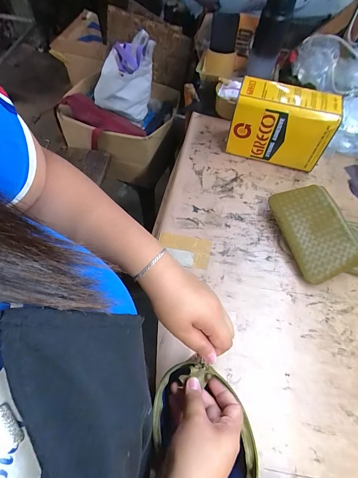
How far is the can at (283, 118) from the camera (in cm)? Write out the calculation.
Edges: (233, 113), (333, 137)
Physical size ~ 25.4 cm
Size in pixels = sqrt((333 - 233)**2 + (137 - 113)**2) = 103 px
Focal length ~ 270 px
Distance from the camera = focal length * physical size / size in pixels = 270 * 25.4 / 103 = 66.6 cm
